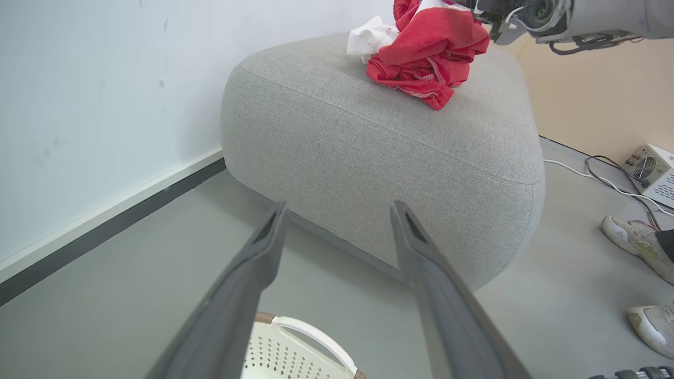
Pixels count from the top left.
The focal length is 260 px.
**Question:** What distance separates the beige wall at (590, 95) from the surface at (290, 31)? Measure in centimetres.
**Answer:** 138.5 cm.

**Question:** Depth reading at the beige wall at (590, 95)? Measure in centimetres.
**Answer:** 113.6 cm.

**Question:** the depth at the dark skirting strip at (105, 231)? Measure in centimetres.
**Answer:** 47.5 cm.

**Question:** the depth at the white wall at (78, 78)? Measure in centimetres.
**Answer:** 34.4 cm.

**Question:** Of the surface at (290, 31) and the surface at (539, 322), which has the smaller depth?
**Answer:** The surface at (539, 322).

**Question:** Where along the depth axis is the surface at (429, 301), counting from the camera? Measure in centimetres.
**Answer:** 8.4 cm.

**Question:** Which is the far one, the surface at (224, 236) or the surface at (493, 188)?
**Answer:** The surface at (224, 236).

**Question:** Find the distance between the surface at (516, 153) and the camera. Measure in centimetres.
**Answer:** 34.6 cm.

